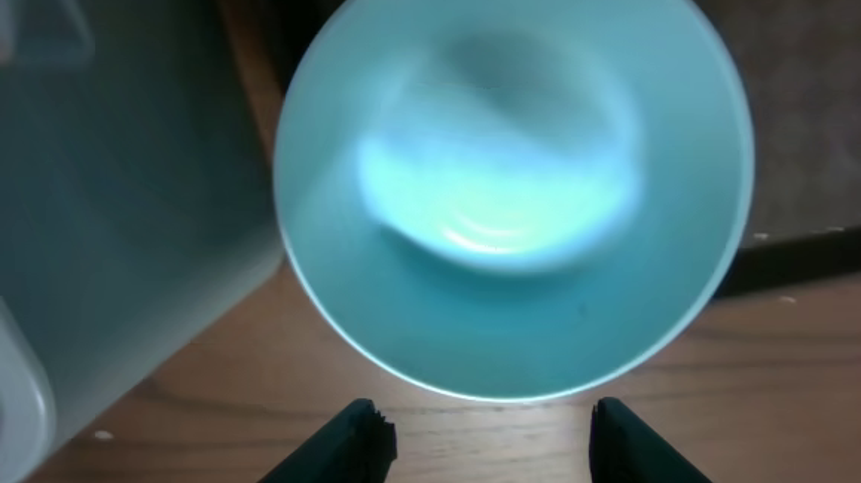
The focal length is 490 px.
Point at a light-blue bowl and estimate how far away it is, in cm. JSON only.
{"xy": [516, 329], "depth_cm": 16.6}
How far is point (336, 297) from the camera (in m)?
0.134
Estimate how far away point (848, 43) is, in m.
0.155
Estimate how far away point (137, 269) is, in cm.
10.2
